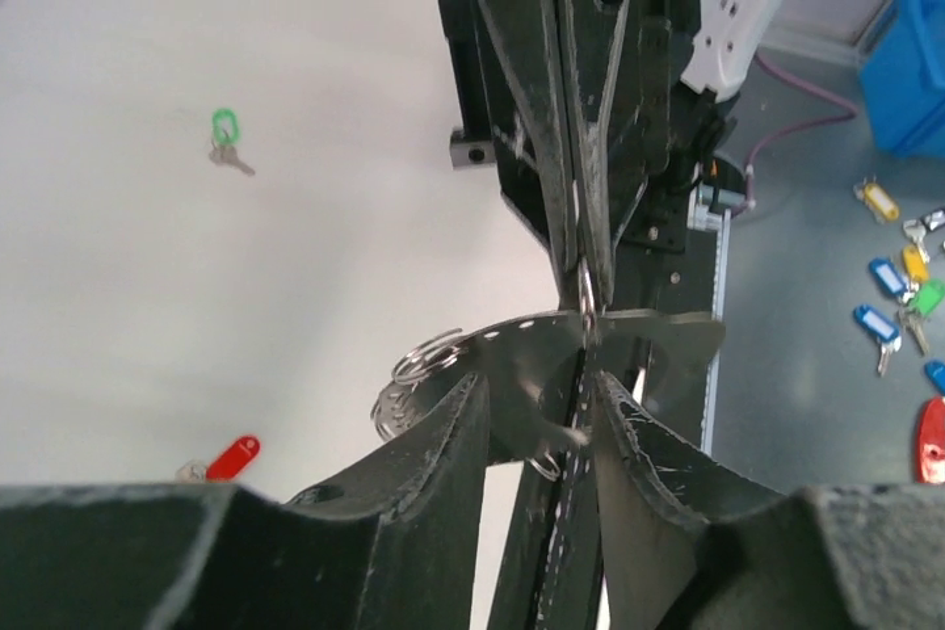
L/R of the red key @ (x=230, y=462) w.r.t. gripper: left
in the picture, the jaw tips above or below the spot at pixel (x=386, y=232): below
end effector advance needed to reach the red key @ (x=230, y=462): 0.123 metres
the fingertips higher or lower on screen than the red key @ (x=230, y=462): higher
